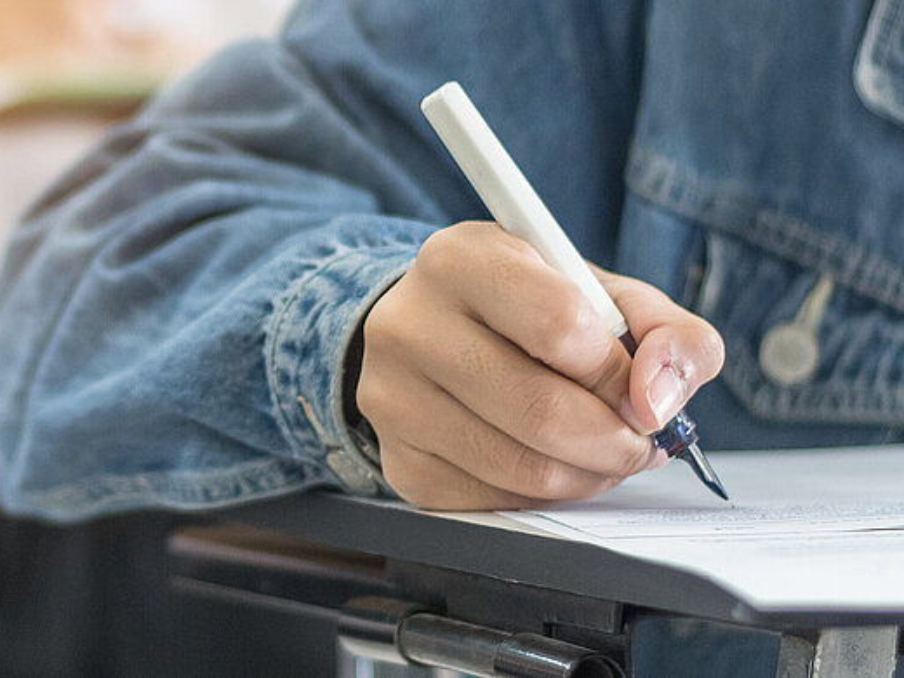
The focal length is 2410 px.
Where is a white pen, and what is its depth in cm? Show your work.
Location: (545, 239)
Endpoints: (437, 89), (725, 499)
Size in the image = √((725 - 437)² + (499 - 89)²) = 501 px
Real size ≈ 11.8 cm
Depth = focal length · real size / size in the image = 2410 · 11.8 / 501 = 56.8 cm
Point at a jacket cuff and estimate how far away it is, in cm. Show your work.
Location: (325, 357)
Endpoints: (317, 461), (341, 249)
Size in the image = √((341 - 317)² + (461 - 249)²) = 213 px
Real size ≈ 5.6 cm
Depth = focal length · real size / size in the image = 2410 · 5.6 / 213 = 63.4 cm
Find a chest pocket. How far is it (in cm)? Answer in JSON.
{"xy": [809, 313], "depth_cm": 74.8}
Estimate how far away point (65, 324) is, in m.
0.728
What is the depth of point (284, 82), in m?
0.776
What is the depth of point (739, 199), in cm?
76.1
